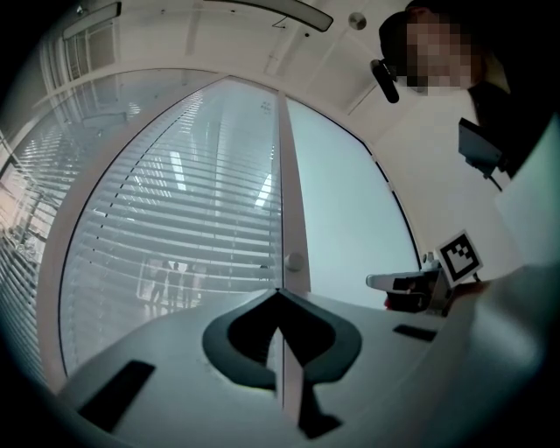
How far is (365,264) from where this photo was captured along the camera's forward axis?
362mm

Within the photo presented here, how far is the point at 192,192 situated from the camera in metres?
0.21

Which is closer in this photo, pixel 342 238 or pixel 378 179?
pixel 342 238

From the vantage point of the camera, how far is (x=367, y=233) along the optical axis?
1.432 ft

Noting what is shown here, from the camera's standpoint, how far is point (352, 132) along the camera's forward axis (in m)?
1.00

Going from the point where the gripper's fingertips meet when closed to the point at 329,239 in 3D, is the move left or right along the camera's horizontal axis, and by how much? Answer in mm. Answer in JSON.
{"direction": "right", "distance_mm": 128}

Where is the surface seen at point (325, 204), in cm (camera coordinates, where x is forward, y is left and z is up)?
(40.7, -14.8, 6.2)

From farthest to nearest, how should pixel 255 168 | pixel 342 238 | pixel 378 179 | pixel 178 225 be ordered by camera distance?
1. pixel 378 179
2. pixel 342 238
3. pixel 255 168
4. pixel 178 225

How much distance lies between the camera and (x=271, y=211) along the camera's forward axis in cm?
25.6

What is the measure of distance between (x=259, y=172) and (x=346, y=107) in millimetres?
2663

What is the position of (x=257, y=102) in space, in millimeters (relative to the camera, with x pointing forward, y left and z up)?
(481, 102, 562)

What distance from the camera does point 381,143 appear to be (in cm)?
114.6

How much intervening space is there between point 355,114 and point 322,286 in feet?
8.35

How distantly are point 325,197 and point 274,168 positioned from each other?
0.679 ft

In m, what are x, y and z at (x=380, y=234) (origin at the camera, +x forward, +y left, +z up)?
(0.471, -0.417, -0.046)

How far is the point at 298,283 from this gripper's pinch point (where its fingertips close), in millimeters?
97

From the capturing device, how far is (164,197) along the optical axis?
0.605ft

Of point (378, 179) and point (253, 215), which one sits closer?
point (253, 215)

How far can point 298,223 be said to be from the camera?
9.85 inches

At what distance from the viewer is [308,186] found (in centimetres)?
41.7

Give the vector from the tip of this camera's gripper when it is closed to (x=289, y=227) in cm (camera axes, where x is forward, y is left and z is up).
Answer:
(12.9, -0.9, 4.6)

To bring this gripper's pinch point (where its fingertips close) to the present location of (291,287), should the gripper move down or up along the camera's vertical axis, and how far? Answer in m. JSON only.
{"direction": "down", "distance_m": 0.043}

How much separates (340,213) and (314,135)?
0.51 m

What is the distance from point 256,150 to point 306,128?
52.5cm

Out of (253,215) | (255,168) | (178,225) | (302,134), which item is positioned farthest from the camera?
(302,134)

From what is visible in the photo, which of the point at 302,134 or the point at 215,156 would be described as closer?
the point at 215,156

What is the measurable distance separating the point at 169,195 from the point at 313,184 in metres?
0.40
